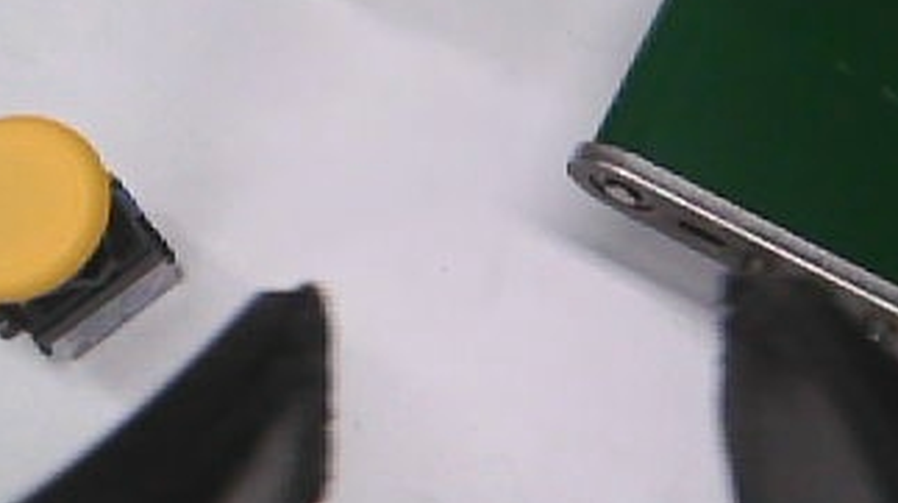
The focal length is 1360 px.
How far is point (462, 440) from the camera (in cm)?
33.9
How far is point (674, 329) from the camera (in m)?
0.352
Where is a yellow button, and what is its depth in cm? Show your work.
Position in the image: (12, 201)
Edges: (15, 118), (15, 301)
Size in the image = 301 - 118 = 183 px
True size ~ 3.8 cm
Depth = focal length * true size / size in the image = 1360 * 3.8 / 183 = 28.2 cm
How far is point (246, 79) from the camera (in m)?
0.369
